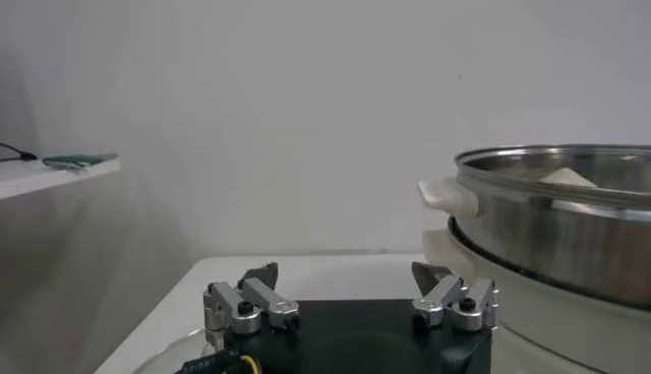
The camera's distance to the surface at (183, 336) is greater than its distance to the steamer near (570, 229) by 20.4 cm.
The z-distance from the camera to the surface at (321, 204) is 64.5 cm.
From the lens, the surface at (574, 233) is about 22.0 cm away.
